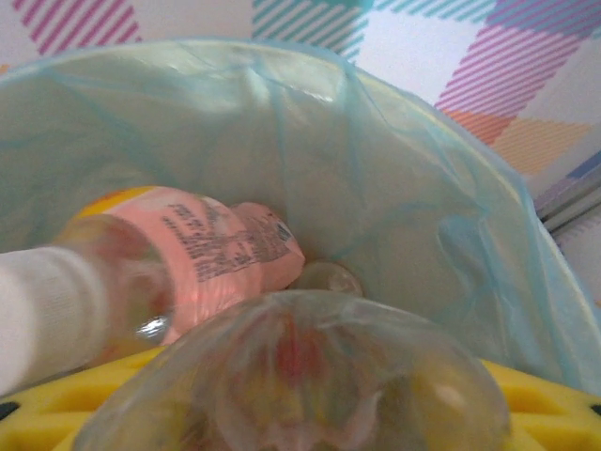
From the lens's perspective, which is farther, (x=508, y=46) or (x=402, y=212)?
(x=508, y=46)

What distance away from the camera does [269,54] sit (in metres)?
0.162

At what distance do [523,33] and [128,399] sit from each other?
0.354 metres

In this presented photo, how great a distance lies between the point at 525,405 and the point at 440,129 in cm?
11.6

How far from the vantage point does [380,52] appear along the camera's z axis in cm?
30.1

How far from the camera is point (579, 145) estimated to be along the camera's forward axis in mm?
404

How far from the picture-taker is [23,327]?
0.268 ft

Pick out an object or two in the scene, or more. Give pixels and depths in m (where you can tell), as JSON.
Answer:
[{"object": "pink-labelled bottle", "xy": [215, 248], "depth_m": 0.140}, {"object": "clear bottle", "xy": [301, 375]}]

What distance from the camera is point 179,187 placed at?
23.6cm

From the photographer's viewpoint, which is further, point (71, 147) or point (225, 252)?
point (71, 147)

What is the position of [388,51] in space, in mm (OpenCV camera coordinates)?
(76, -144, 300)

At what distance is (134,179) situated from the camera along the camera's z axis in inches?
8.35

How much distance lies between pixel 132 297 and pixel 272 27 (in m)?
0.247

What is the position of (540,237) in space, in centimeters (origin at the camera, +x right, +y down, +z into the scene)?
(9.2, 0.4, 13.7)

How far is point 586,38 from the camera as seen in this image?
290 millimetres

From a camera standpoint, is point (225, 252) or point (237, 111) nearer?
point (225, 252)

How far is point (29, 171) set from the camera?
6.24 inches

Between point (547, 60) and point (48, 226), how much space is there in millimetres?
385
